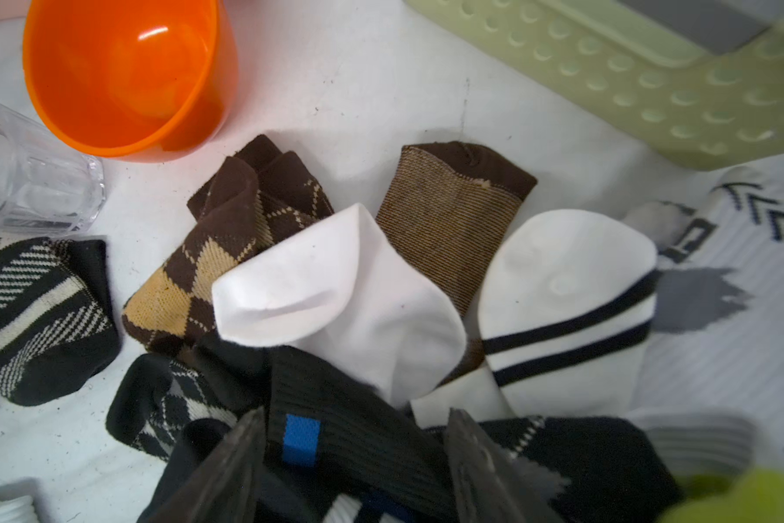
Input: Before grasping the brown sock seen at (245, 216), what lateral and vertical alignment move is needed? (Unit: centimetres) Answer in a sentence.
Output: Move 5.3 cm to the left and 4.3 cm up.
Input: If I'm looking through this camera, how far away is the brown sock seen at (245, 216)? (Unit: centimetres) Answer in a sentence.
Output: Its depth is about 13.9 cm.
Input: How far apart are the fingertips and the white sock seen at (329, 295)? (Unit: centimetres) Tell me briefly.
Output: About 5.0 cm straight-line.
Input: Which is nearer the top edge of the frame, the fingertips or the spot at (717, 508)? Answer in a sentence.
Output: The fingertips are closer to the top edge than the spot at (717, 508).
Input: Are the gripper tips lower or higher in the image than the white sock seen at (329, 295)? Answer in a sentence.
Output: In the image, the gripper tips appear lower than the white sock seen at (329, 295).
